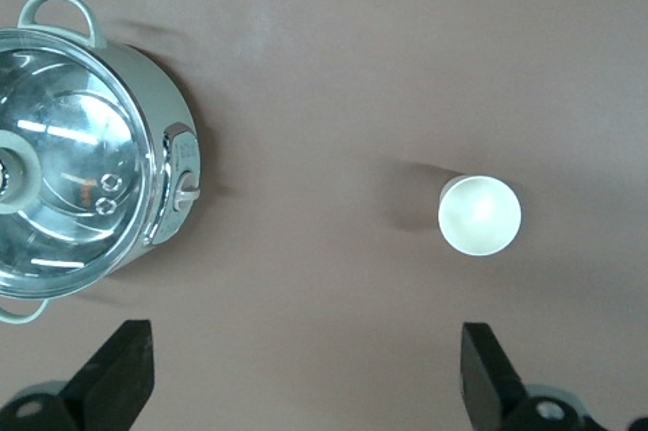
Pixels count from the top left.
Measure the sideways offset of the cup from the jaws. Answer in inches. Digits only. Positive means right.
+5.5

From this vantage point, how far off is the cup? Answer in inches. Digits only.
19.5

